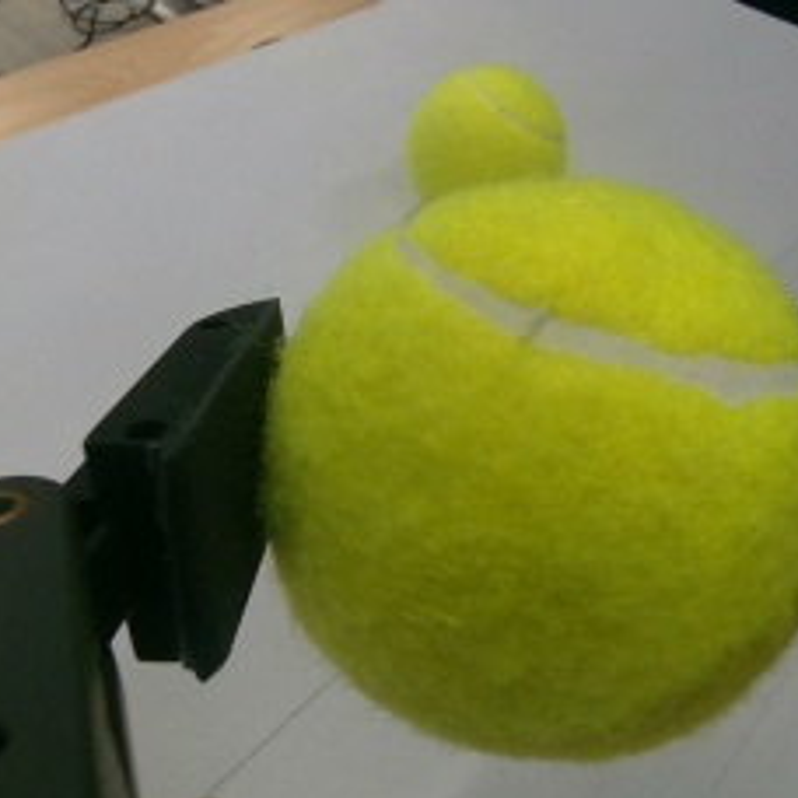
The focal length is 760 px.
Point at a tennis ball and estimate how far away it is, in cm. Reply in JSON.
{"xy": [554, 491], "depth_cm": 5.7}
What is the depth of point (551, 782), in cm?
19.2
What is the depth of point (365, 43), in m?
0.44
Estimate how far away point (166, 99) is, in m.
0.38
